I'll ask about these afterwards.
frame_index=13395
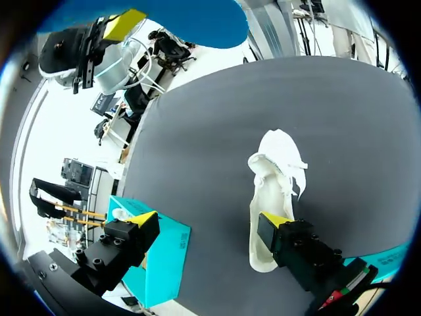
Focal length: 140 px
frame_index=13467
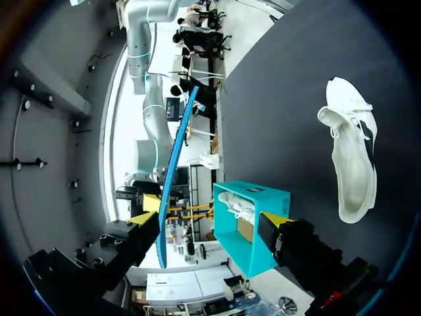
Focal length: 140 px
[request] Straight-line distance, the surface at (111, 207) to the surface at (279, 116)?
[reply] A string stretched from the surface at (111, 207) to the surface at (279, 116) would measure 324.2 centimetres.
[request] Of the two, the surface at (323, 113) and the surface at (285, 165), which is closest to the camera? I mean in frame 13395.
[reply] For the surface at (323, 113) versus the surface at (285, 165), closer to the camera is the surface at (285, 165).
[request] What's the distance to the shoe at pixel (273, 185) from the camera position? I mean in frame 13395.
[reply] The camera sees the shoe at pixel (273, 185) at a depth of 20.7 centimetres.
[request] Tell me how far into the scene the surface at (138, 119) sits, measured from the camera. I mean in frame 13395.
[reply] Looking through the camera, the surface at (138, 119) is about 221.5 centimetres away.
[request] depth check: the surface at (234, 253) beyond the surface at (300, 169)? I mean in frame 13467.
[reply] yes
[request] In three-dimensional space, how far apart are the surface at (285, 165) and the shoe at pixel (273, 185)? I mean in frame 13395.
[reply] The distance of the surface at (285, 165) from the shoe at pixel (273, 185) is about 4.8 centimetres.
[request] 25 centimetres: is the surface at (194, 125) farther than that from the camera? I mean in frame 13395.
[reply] yes
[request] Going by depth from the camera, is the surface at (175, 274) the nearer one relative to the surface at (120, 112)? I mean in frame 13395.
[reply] yes
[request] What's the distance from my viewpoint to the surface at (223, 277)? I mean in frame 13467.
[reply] The surface at (223, 277) lies at roughly 218.9 centimetres from the camera.
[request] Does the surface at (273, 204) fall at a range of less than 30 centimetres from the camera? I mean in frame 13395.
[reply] yes
